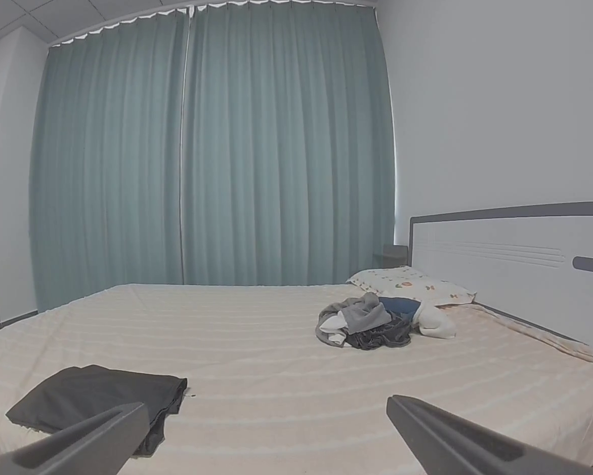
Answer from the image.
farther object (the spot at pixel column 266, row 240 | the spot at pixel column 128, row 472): The spot at pixel column 266, row 240
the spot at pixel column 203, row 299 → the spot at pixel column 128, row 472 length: 1.09 m
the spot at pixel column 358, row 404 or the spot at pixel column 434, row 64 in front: The spot at pixel column 358, row 404
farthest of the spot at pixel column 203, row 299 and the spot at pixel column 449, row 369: The spot at pixel column 203, row 299
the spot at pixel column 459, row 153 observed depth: 1.29 m
